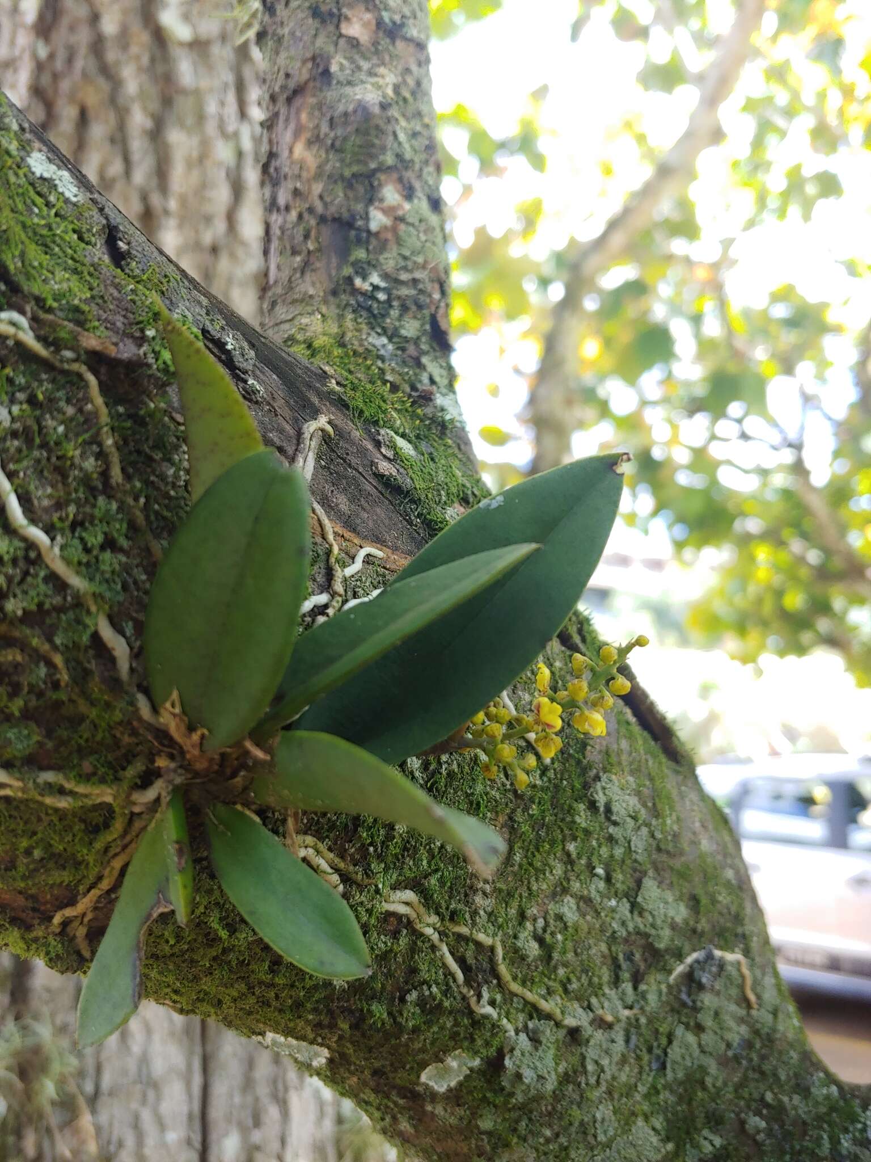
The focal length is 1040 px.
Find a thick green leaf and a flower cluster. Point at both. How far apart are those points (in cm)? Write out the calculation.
Thick green leaf: at (486, 619), depth: about 20.1 cm
Flower cluster: at (550, 712), depth: about 21.1 cm
Difference in the image plane: about 2.4 cm
Depth difference = 21.1 - 20.1 = 1.0 cm
Distance = sqrt(difference in the image plane^2 + depth difference^2) = sqrt(2.4^2 + 1.0^2) = 2.6 cm
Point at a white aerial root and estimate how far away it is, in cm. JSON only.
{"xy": [335, 572], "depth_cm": 22.9}
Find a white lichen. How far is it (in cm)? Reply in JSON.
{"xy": [296, 1049], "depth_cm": 24.7}
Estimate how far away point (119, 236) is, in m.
0.22
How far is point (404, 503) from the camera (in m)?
0.27
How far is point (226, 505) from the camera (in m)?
0.18
